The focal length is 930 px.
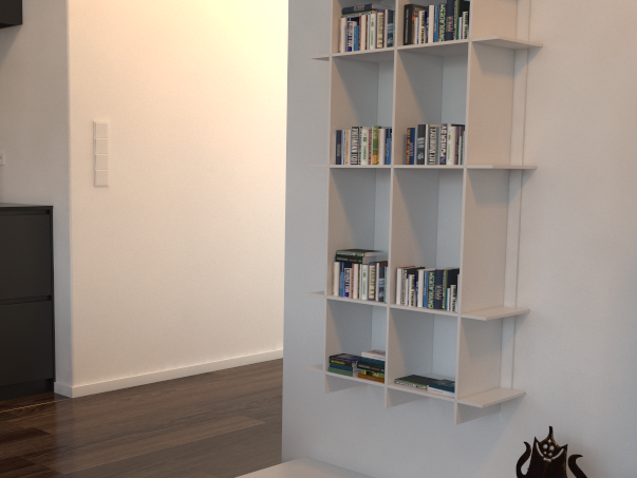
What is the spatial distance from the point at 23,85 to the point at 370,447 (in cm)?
248

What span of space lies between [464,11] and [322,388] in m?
1.18

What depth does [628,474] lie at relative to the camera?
8.21ft

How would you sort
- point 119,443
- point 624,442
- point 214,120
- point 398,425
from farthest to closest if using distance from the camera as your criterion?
point 214,120 > point 119,443 > point 398,425 > point 624,442

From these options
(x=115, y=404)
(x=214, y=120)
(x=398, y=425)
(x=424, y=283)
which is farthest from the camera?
(x=214, y=120)

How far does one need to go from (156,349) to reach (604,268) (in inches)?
104

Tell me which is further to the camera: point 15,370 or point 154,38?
point 154,38

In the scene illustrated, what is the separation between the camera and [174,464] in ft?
10.8

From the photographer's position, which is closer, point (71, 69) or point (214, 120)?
point (71, 69)

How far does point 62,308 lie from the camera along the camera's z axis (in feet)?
13.9

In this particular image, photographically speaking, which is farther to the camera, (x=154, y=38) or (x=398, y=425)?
(x=154, y=38)

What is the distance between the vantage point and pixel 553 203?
2618 mm

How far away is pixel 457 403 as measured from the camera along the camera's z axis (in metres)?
2.58

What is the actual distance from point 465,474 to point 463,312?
0.58 m

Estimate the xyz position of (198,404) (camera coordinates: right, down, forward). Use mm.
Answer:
(-544, 751, 4171)

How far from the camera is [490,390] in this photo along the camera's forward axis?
2.69 metres

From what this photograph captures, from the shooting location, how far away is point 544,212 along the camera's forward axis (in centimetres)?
264

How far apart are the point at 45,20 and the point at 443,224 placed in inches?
91.3

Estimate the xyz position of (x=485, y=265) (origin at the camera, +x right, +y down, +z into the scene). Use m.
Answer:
(0.46, 0.07, 2.63)

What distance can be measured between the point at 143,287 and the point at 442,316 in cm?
205

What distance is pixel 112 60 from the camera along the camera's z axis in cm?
430

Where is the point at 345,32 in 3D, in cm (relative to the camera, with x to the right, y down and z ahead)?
(8, -61, 282)

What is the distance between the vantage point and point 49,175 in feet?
14.0
